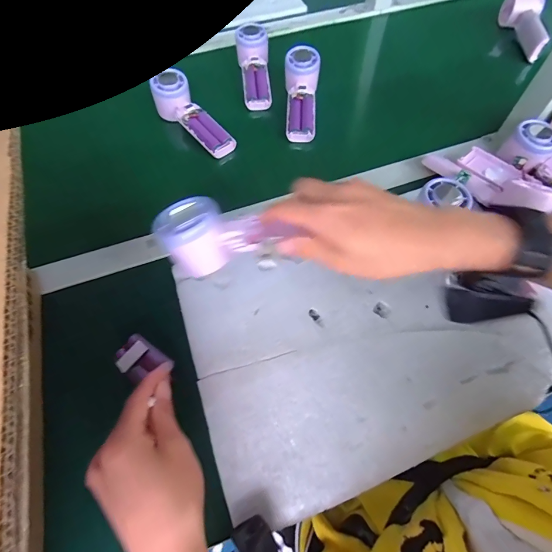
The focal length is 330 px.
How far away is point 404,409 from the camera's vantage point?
0.319 metres

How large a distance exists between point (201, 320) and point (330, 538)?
30.3cm

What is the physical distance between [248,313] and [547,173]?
0.430 m

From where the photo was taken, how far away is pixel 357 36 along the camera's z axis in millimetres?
705

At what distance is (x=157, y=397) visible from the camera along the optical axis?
26.7 centimetres

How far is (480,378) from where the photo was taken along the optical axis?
32.8 cm

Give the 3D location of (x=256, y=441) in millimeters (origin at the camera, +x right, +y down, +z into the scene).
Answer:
(-18, 156, 311)

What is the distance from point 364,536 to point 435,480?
10.4cm

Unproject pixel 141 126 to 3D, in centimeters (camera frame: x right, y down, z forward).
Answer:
(-25.2, -27.9, 61.9)

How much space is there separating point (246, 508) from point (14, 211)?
289 mm

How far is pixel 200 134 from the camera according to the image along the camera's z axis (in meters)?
0.498

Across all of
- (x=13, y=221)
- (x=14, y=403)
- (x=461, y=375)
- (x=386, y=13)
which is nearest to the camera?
(x=14, y=403)

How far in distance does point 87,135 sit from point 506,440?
2.527 ft

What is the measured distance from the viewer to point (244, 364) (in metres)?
0.341

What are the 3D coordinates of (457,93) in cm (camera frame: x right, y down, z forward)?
(42.2, -42.5, 76.9)

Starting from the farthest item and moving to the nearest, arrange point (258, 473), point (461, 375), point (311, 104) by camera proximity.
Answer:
point (311, 104)
point (461, 375)
point (258, 473)

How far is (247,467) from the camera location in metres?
0.302

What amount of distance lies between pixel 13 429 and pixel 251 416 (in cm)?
21.3

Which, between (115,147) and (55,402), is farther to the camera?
(115,147)

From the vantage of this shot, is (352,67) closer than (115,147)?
No

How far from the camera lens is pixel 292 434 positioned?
0.313 meters

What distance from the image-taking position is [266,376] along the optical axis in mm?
336

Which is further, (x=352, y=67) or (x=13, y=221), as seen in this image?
(x=352, y=67)
